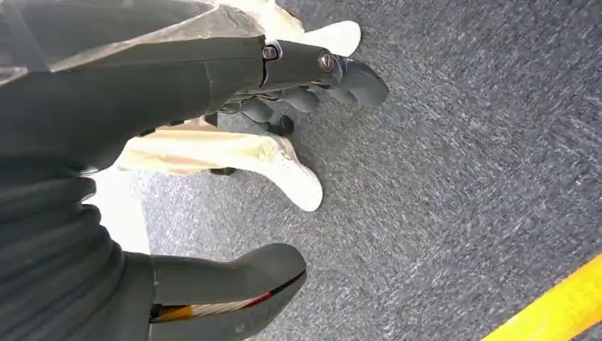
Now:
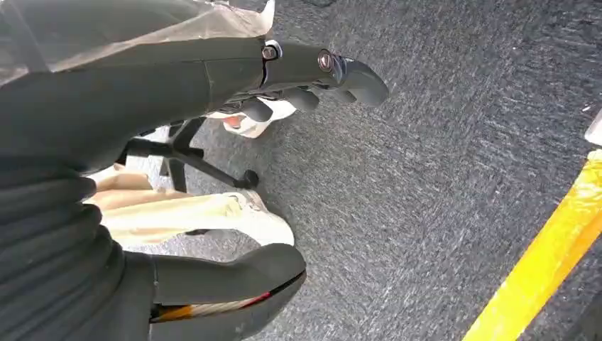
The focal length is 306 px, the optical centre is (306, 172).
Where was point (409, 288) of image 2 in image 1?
[441, 269]
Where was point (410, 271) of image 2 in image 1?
[447, 251]
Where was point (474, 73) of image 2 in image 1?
[585, 34]
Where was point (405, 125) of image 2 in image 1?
[476, 89]
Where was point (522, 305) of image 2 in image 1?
[577, 313]
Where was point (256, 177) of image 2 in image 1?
[292, 124]
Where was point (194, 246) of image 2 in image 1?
[217, 185]
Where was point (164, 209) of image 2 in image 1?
[194, 140]
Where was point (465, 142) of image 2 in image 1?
[550, 118]
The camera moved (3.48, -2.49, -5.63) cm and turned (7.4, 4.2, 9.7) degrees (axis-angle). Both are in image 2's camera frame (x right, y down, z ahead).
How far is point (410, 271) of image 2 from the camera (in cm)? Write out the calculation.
In image 1: (447, 251)
Lens distortion: small
With the camera's turn undone = (447, 251) rotated by (-7.4, -4.2, -9.7) degrees = (440, 268)
Shift in x = 440 - 410 = 30 px
Pixels from centre = 440 - 306 = 134 px
Depth = (focal length × move right - pixels from centre × move ahead) / shift = (306 × 3.48 - 134 × (-5.63)) / 30 = (1064.88 - (-754.42)) / 30 = 1819.3 / 30 = 60.6 cm
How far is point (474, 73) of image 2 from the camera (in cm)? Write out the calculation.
In image 1: (585, 34)
Lens distortion: small
With the camera's turn undone = (585, 34) rotated by (-7.4, -4.2, -9.7) degrees = (513, 48)
Shift in x = 513 - 474 = 39 px
Pixels from centre = 513 - 306 = 207 px
Depth = (focal length × move right - pixels from centre × move ahead) / shift = (306 × 3.48 - 207 × (-5.63)) / 39 = (1064.88 - (-1165.41)) / 39 = 2230.29 / 39 = 57.2 cm
